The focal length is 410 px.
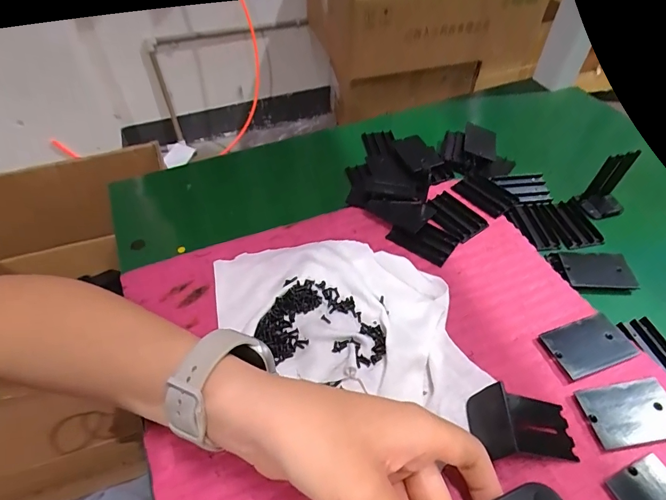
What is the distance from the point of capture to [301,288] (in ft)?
1.034

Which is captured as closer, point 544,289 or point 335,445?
point 335,445

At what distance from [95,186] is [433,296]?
805 mm

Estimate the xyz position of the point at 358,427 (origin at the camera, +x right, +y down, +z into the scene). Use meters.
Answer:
(0.012, 0.083, 0.191)

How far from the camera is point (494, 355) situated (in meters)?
0.289

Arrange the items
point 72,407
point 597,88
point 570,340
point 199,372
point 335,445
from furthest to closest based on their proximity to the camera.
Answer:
point 597,88 → point 72,407 → point 570,340 → point 199,372 → point 335,445

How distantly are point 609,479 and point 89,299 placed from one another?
0.332 m

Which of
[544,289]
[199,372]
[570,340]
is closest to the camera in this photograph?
[199,372]

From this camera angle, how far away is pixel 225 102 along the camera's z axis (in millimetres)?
1435

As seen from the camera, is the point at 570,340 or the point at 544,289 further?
the point at 544,289

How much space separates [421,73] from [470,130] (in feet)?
3.314

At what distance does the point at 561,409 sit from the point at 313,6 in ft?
4.454

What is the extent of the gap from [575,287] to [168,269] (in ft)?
1.072

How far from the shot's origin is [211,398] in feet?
0.655

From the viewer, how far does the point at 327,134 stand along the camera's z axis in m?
0.533

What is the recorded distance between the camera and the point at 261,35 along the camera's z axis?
117.0 centimetres

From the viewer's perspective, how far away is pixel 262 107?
1488 mm

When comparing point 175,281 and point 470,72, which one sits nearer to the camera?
point 175,281

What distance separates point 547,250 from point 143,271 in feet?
1.121

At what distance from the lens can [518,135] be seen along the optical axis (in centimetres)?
56.0

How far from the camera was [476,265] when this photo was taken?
0.338 meters

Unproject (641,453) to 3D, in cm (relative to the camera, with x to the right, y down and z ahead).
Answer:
(18.2, 12.0, 24.1)

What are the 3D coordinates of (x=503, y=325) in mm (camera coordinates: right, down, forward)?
(128, 56, 306)
